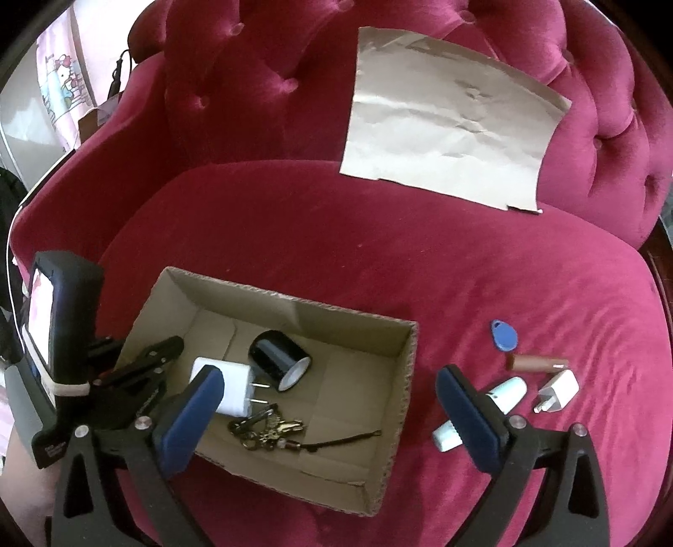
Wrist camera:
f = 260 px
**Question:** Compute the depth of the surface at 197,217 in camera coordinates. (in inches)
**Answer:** Maybe 13.2 inches.

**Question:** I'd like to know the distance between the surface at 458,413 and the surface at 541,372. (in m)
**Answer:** Close to 0.182 metres.

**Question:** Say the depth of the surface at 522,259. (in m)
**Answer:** 0.246 metres, roughly.

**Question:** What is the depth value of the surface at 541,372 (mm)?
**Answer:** It's 180 millimetres away.

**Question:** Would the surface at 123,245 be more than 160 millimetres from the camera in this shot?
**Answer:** Yes.

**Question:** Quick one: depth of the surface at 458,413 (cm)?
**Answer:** That's 8.5 centimetres.

